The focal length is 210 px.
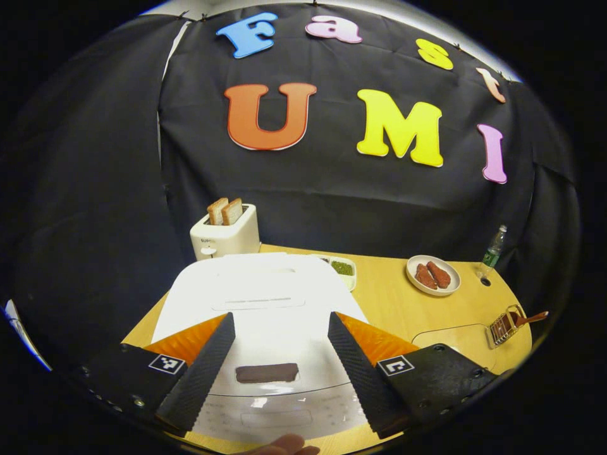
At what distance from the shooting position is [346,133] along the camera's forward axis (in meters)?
0.585

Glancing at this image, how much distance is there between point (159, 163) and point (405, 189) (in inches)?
35.43

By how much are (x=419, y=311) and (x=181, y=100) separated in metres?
1.066

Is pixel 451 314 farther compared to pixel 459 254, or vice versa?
pixel 459 254

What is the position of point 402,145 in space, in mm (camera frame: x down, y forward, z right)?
(-322, 584, 346)

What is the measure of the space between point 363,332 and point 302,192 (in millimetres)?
592

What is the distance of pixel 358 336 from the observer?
108mm

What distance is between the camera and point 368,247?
0.752 m

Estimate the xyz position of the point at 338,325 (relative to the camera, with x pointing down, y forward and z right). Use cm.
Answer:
(8.3, 13.5, 2.8)

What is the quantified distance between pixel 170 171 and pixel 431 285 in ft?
3.172

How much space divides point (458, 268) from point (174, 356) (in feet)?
2.613

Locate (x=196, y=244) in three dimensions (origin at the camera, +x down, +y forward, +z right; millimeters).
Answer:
(42, 402, -236)

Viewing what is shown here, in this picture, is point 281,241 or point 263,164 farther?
point 281,241

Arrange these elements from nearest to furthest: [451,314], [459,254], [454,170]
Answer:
[451,314] < [454,170] < [459,254]

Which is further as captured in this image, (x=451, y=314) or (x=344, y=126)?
(x=344, y=126)

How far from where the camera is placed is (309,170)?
63.6cm

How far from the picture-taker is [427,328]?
345 millimetres

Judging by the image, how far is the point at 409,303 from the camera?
428 millimetres

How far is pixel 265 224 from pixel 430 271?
586mm

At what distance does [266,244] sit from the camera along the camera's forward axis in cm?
69.2

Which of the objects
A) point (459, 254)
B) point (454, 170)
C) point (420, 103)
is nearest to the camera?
point (420, 103)

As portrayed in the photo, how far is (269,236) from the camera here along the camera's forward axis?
726 millimetres

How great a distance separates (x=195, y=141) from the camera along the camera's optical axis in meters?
0.577
